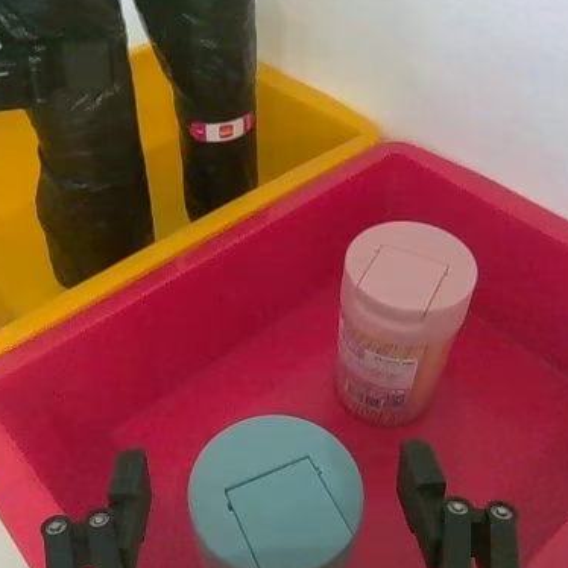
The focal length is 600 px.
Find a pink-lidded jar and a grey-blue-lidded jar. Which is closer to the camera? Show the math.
Pink-lidded jar: at (403, 322), depth ~ 21.7 cm
Grey-blue-lidded jar: at (275, 504), depth ~ 16.2 cm
Depths: 16.2 < 21.7
Answer: grey-blue-lidded jar
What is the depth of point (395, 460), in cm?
26.1
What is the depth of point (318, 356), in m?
0.30
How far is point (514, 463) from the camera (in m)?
0.26
